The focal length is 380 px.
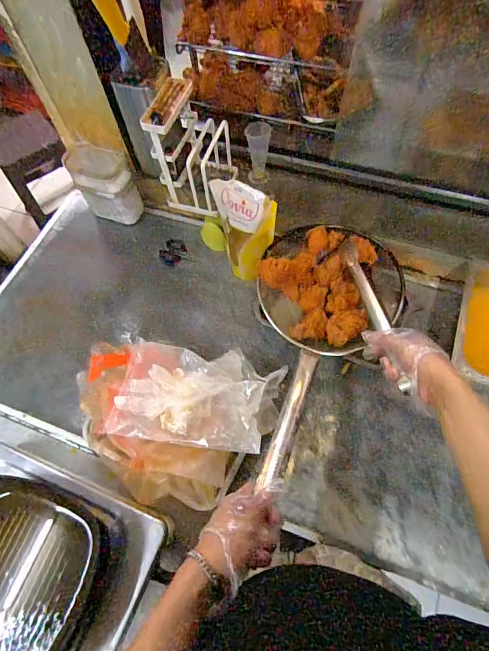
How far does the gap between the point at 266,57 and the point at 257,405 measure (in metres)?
0.812

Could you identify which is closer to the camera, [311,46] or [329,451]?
[329,451]

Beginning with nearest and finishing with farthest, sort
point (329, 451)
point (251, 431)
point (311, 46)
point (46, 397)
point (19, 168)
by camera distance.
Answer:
point (251, 431)
point (329, 451)
point (46, 397)
point (311, 46)
point (19, 168)

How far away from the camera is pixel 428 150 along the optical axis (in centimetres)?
87.0

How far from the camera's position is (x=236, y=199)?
74.1 centimetres

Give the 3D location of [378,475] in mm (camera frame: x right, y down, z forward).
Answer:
(246, 275, 700)

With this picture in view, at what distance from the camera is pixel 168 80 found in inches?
30.35

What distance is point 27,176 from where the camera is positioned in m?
1.976

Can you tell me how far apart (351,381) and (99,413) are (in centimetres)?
48.7

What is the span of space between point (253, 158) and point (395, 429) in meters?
0.665

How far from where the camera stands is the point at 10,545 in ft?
1.797

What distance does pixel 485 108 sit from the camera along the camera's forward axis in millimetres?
787

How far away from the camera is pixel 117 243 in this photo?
3.139 feet

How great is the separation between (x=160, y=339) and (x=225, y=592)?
543 mm

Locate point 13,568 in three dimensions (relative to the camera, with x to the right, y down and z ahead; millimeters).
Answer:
(-319, 337, 528)

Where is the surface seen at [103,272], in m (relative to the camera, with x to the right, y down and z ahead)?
(-0.337, -0.126, 0.910)

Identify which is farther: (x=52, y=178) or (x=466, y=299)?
(x=52, y=178)

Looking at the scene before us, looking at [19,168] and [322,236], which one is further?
[19,168]

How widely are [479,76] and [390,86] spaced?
0.553 ft

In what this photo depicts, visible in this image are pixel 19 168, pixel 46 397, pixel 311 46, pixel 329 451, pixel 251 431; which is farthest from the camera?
pixel 19 168

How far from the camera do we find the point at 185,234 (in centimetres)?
98.7

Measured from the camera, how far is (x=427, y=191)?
0.903 m

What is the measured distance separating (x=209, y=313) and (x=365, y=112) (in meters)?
0.595
